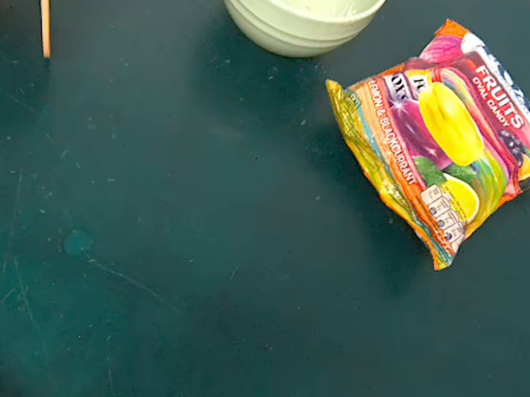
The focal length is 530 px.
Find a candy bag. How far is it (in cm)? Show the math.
Position in the image: (454, 143)
Edge pixels: (373, 184), (513, 82)
Apparent span = √((513 − 373)² + (184 − 82)²) = 173 px
True span ≈ 12.0 cm
Distance = focal length × true span ÷ apparent span = 530 × 12.0 ÷ 173 = 36.8 cm
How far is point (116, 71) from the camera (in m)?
0.359
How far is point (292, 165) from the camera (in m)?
0.361
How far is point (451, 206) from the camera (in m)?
0.326
